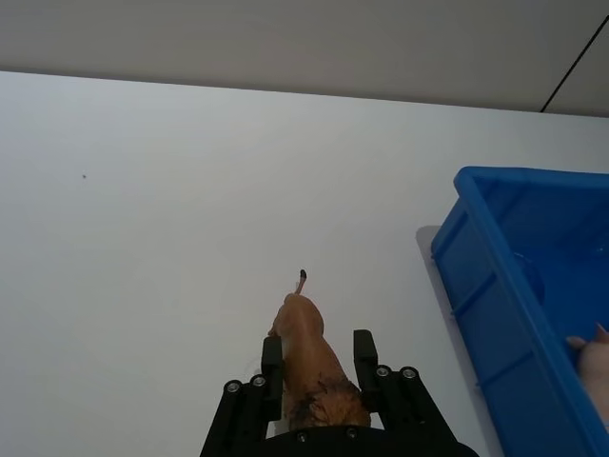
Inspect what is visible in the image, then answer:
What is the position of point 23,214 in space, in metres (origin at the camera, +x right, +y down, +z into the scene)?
(-0.182, -0.005, 0.238)

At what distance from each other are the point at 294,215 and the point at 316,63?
0.620ft

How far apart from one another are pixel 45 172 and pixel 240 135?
0.150m

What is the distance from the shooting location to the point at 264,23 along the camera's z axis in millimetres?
347

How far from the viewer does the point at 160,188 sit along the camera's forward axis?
274 mm

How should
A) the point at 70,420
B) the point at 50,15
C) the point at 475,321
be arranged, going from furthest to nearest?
the point at 50,15, the point at 475,321, the point at 70,420

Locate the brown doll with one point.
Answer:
(310, 357)

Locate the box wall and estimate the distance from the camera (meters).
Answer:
(494, 314), 0.206 meters

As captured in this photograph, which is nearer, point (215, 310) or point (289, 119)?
point (215, 310)

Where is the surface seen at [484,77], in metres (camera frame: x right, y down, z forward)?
(0.206, -0.167, 0.428)

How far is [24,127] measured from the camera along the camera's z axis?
28.6cm

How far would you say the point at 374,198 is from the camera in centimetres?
31.2

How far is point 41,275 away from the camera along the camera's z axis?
0.216 metres

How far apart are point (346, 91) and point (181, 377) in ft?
1.092

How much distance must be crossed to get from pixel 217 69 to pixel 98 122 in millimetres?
126

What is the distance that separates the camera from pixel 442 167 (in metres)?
0.356

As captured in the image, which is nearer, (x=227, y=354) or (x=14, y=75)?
(x=227, y=354)

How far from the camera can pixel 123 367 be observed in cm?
19.6

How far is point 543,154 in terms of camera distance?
0.402 metres
